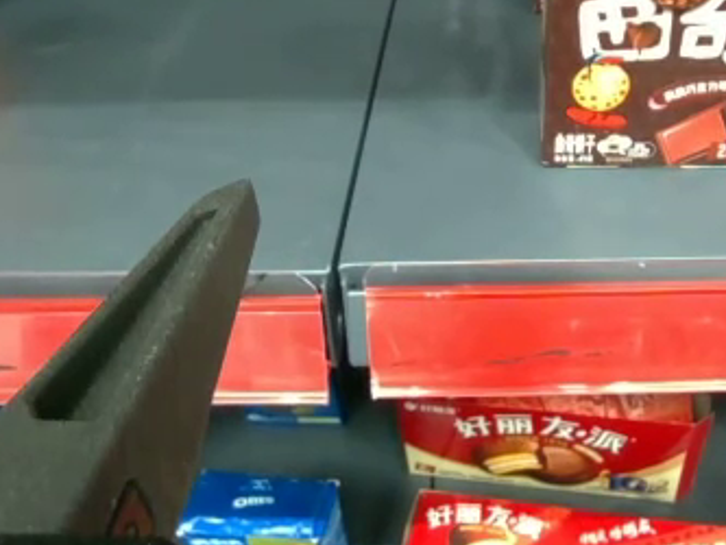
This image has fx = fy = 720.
point (144, 356) depth estimate	9 centimetres
camera range to point (92, 22)	45 centimetres
measured depth of point (173, 120)	35 centimetres
